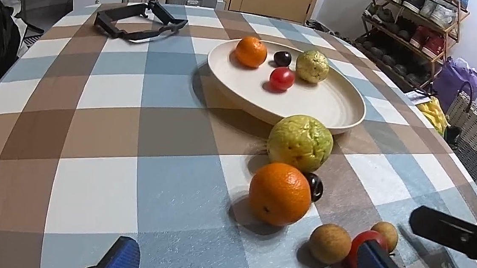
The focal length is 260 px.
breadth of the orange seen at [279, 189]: 4.6 cm
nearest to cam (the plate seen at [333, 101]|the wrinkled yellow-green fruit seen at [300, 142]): the wrinkled yellow-green fruit
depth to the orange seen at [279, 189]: 18.1 cm
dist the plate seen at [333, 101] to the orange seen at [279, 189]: 25.4 cm
